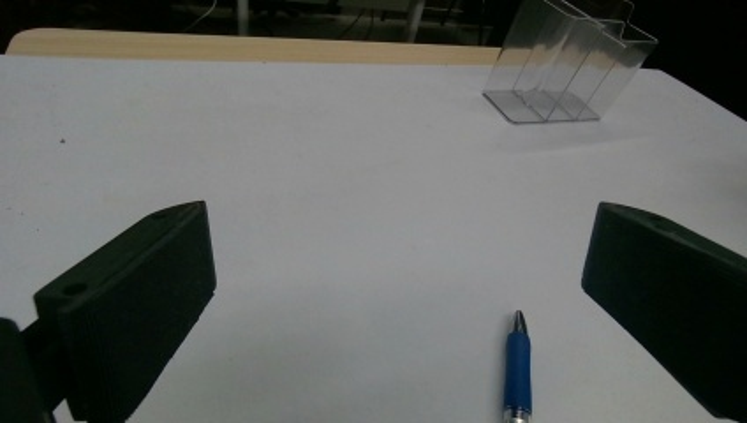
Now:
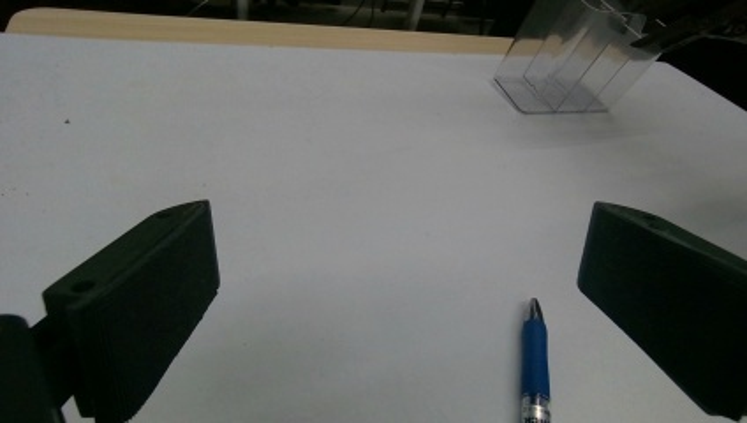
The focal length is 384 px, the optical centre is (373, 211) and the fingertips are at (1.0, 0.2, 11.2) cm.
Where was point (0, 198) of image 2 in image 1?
out of view
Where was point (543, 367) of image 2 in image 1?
[525, 380]
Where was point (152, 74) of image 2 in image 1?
[147, 92]
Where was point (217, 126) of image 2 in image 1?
[210, 141]
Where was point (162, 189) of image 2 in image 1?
[155, 205]
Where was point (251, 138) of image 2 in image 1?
[243, 153]
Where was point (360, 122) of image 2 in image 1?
[351, 136]
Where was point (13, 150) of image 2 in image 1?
[9, 170]
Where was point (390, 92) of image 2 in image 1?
[381, 106]
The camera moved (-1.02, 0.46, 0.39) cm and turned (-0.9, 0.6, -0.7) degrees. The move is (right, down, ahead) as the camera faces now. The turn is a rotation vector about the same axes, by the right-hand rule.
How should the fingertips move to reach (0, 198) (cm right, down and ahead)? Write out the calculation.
Same point in image 1: out of view, so can't triangulate
Depth ~ 18.9 cm
Right of the camera ~ -18.5 cm
Down from the camera ~ -0.7 cm
Offset = (right, down, depth) - fingertips = (-18.5, -0.7, 18.9) - (1.0, 0.2, 11.2) = (-19.5, -0.9, 7.7) cm
Between the fingers? no
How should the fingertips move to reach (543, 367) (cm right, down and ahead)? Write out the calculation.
Same point in image 1: (525, 380)
Lens distortion: small
Without the rotation = (525, 380) rotated by (0.9, -0.6, 0.7) degrees = (517, 374)
Shift in x = 517 - 543 = -26 px
Pixels from centre = 517 - 373 = 144 px
Depth = (focal length * move right - pixels from centre * move ahead) / shift = (384 * (-1.02) - 144 * 0.39) / (-26) = (-391.68 - 56.16) / (-26) = -447.84 / (-26) = 17.2 cm
Right of the camera = (x - centre x) * depth / focal length = (543 - 373) * 17.2 / 384 = 7.6 cm
Down from the camera = (y - centre y) * depth / focal length = (367 - 211) * 17.2 / 384 = 7.0 cm
Offset = (right, down, depth) - fingertips = (7.6, 7.0, 17.2) - (1.0, 0.2, 11.2) = (6.6, 6.8, 6.0) cm
Between the fingers? no
